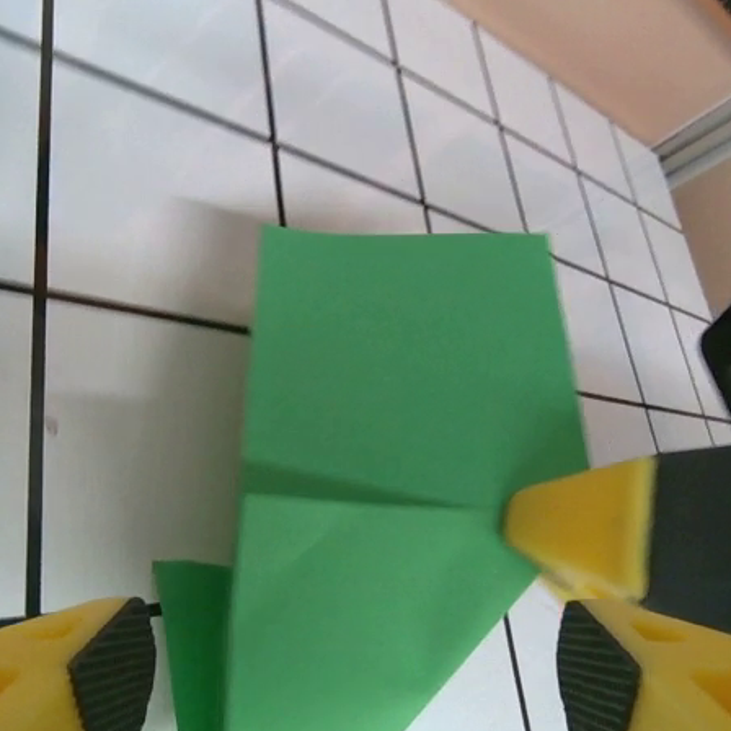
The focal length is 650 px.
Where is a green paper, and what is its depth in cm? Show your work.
Pixel: (366, 601)
Edges: (230, 637), (471, 651)
Apparent span = sqrt((471 - 230)**2 + (651 - 637)**2) = 241 px
Actual span ~ 6.0 cm
Depth = focal length * actual span / apparent span = 650 * 6.0 / 241 = 16.2 cm
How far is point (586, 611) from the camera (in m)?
0.090
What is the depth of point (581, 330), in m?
0.431
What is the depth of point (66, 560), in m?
0.184
